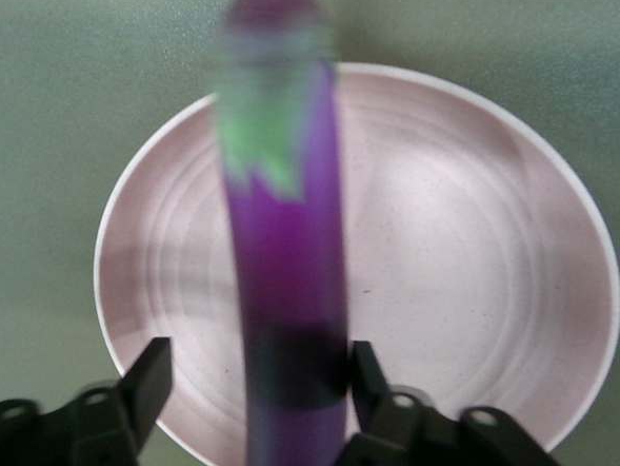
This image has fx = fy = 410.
Please find the distance between the eggplant at (283,246) and the gripper's fingertips.
=> about 6.2 cm
